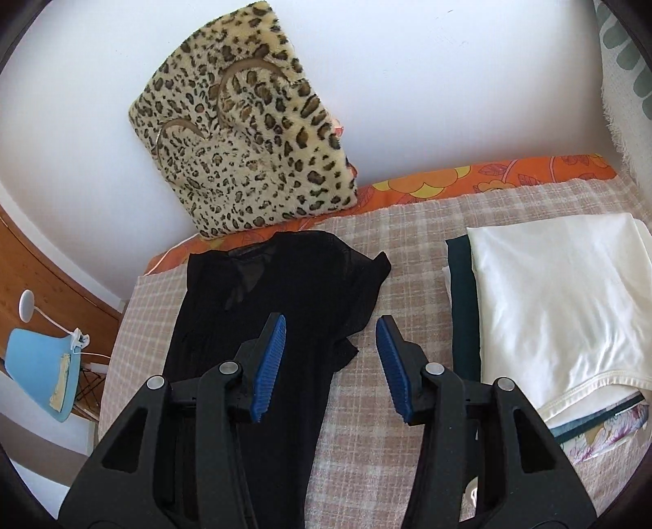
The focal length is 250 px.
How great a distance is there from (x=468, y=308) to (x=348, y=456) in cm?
16.9

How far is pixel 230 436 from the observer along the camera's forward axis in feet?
0.159

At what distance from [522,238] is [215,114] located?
1.355 feet

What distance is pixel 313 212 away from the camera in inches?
14.89

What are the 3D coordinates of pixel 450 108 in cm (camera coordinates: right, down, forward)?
(19.1, -23.4, 31.0)

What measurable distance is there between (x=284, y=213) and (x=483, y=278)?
0.308 metres

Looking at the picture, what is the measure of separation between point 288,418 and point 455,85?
48.3 cm

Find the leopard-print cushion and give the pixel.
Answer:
[244, 134]

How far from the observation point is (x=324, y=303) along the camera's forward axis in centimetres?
26.8

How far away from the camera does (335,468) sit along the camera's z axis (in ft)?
0.568

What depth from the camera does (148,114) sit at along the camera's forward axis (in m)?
0.311

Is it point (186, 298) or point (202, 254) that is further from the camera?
point (202, 254)

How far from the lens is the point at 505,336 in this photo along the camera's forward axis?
13.3cm

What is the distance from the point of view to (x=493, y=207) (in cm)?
26.1

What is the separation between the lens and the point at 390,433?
0.176m

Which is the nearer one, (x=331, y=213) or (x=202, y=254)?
(x=331, y=213)

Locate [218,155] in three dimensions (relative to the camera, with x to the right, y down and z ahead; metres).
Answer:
(-0.179, -0.166, 0.360)

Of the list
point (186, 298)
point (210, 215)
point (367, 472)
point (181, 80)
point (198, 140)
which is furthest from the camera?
point (210, 215)

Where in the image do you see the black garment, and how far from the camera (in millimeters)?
(265, 305), 311 millimeters
